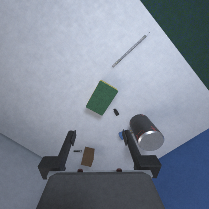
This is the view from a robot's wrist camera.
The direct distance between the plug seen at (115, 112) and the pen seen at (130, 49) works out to 0.207 metres.
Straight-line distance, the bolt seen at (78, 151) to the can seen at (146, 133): 0.313 metres.
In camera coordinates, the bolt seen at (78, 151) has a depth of 0.431 metres.
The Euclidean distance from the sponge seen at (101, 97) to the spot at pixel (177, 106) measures 0.279 metres.
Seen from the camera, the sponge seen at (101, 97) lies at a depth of 0.315 metres.
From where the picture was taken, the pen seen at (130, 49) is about 0.290 metres away.
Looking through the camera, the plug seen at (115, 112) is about 0.365 metres away.
